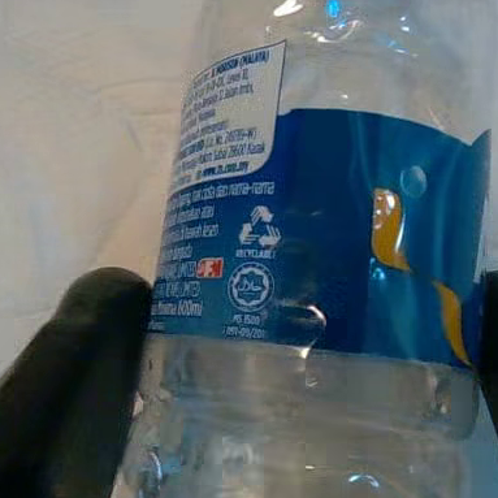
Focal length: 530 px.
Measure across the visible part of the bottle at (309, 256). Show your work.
Actual span ≈ 5.2 cm
Opposite edges: (162, 249), (481, 265)
Apparent span = √((481 − 162)² + (265 − 249)²) = 319 px
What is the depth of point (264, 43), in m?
0.088
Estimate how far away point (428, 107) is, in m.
0.085
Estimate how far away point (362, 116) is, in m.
0.078
